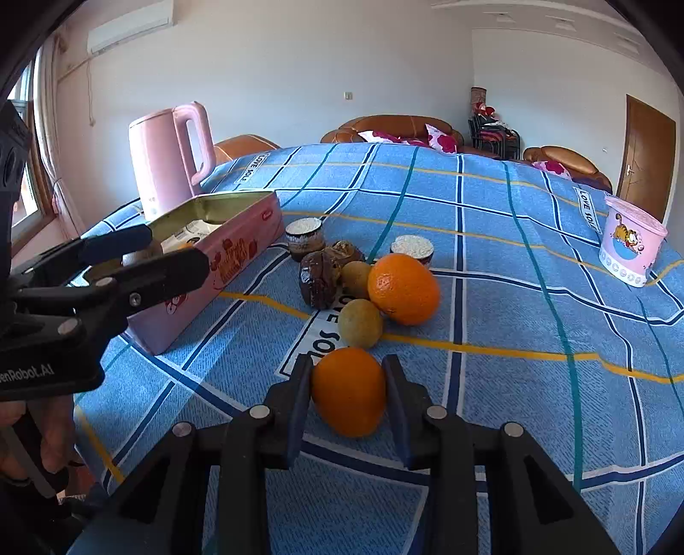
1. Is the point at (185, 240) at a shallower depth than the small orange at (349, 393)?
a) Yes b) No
b) No
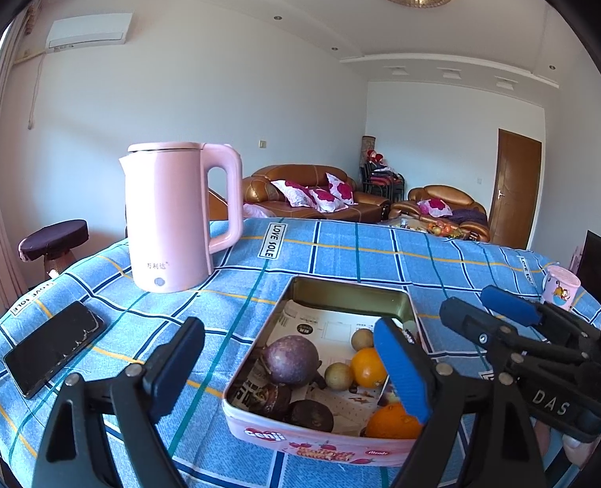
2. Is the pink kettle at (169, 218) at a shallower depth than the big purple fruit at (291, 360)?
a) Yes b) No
b) No
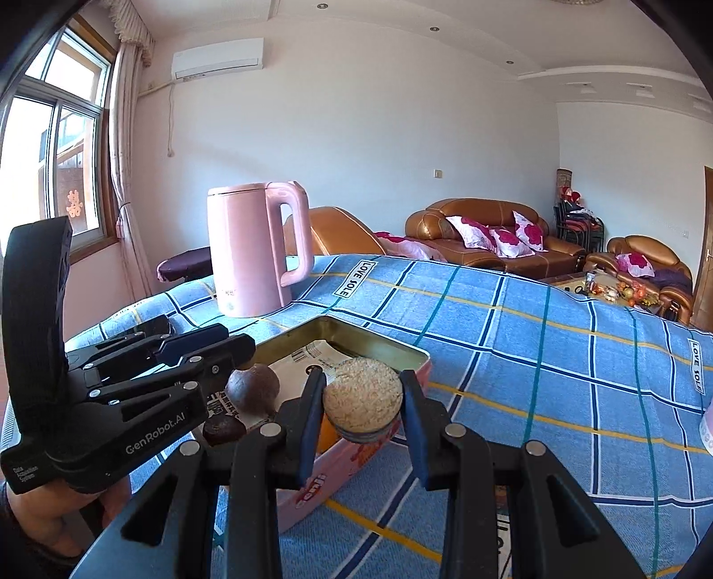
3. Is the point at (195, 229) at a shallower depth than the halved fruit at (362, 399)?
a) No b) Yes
a) No
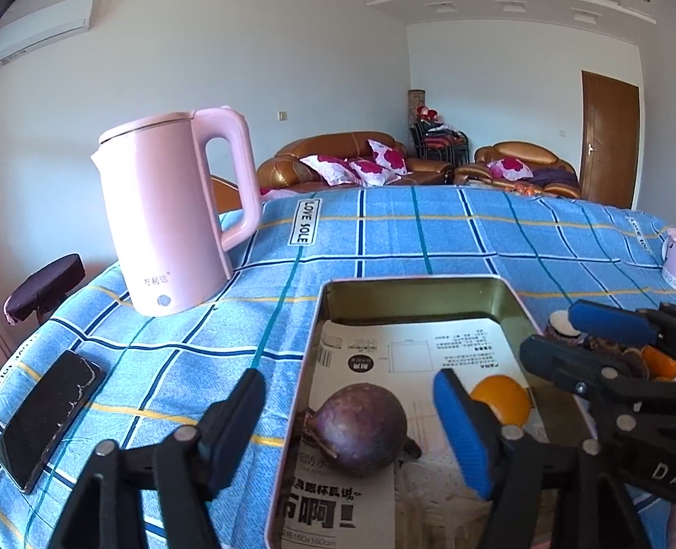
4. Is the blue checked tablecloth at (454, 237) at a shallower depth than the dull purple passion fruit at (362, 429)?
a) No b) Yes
a) No
